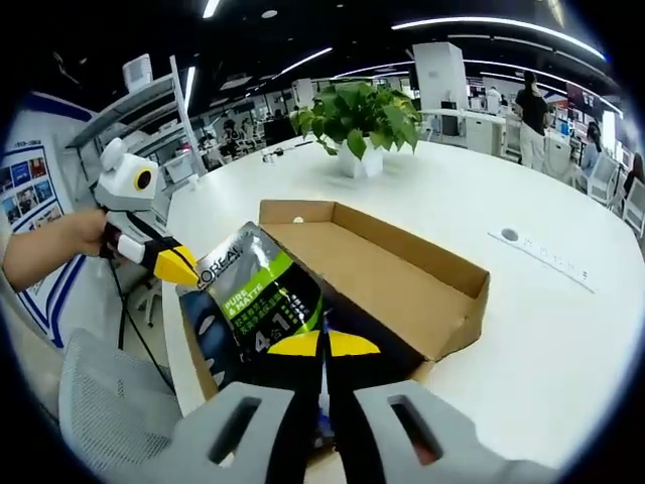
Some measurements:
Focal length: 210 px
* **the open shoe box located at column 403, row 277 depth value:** 24.1 centimetres
